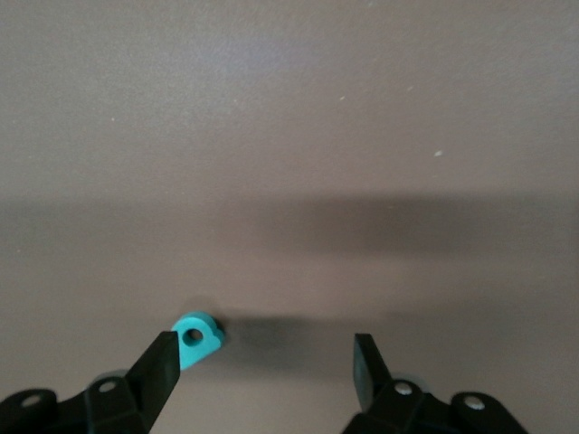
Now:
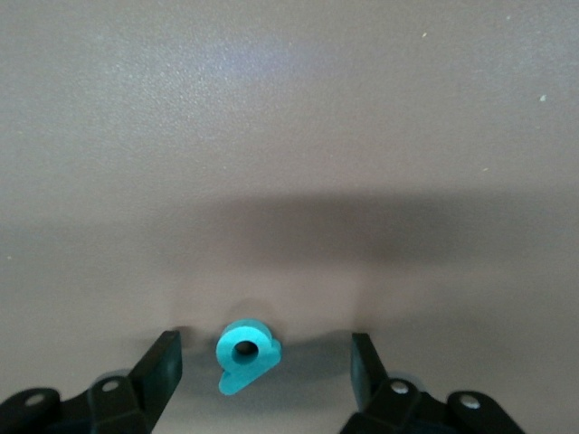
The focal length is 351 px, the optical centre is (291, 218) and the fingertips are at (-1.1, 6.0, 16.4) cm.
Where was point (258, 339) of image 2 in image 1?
[204, 328]
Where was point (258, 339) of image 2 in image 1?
[204, 328]
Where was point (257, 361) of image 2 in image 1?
[202, 345]
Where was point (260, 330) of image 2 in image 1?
[205, 321]
